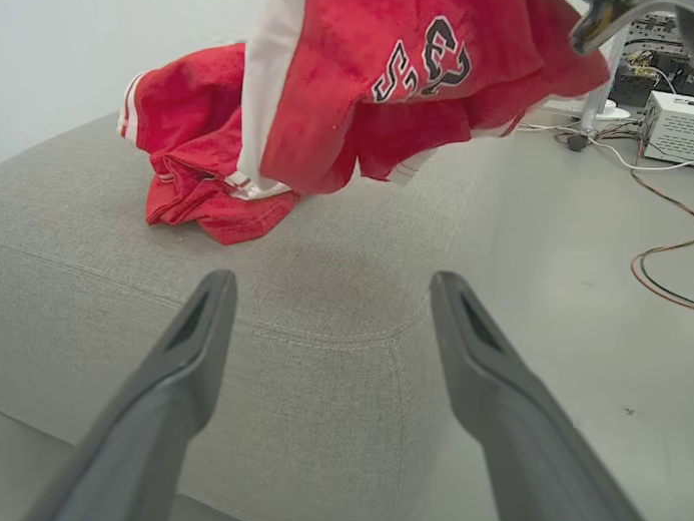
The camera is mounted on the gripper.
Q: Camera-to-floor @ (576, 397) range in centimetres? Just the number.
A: 72.0
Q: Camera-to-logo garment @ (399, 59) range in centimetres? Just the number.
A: 24.4
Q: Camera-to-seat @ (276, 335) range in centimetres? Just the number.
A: 35.1
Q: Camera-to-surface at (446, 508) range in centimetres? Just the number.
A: 57.8
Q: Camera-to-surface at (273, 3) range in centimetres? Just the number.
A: 23.2
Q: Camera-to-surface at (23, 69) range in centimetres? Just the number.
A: 72.7
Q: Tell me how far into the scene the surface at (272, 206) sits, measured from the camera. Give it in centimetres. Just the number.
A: 40.5
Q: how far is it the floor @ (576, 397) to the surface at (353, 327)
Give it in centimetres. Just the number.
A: 51.1
